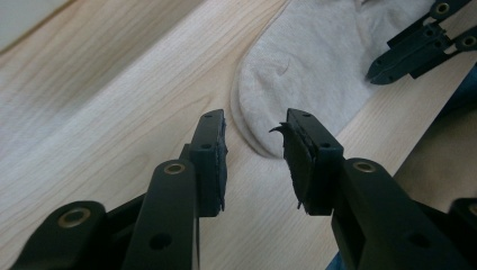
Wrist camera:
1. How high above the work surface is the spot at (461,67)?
0 millimetres.
